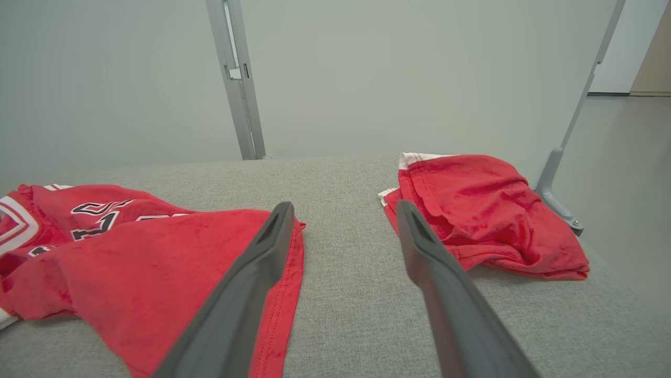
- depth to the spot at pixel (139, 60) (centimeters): 63.5
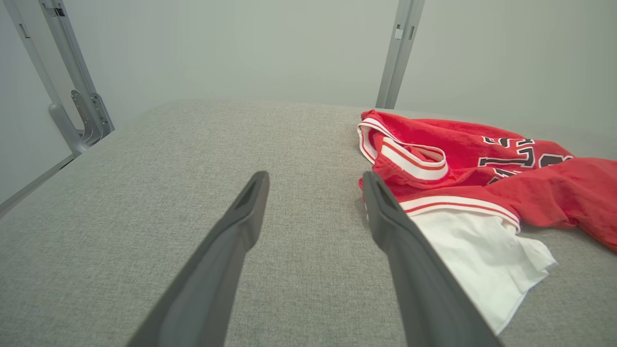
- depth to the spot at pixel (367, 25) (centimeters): 65.4
